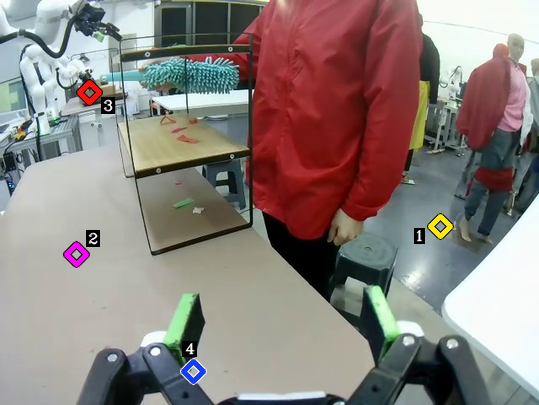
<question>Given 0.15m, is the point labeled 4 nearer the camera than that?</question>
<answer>No.</answer>
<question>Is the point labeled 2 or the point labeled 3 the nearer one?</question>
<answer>The point labeled 2.</answer>
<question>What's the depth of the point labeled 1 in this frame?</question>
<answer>~2.23m.</answer>
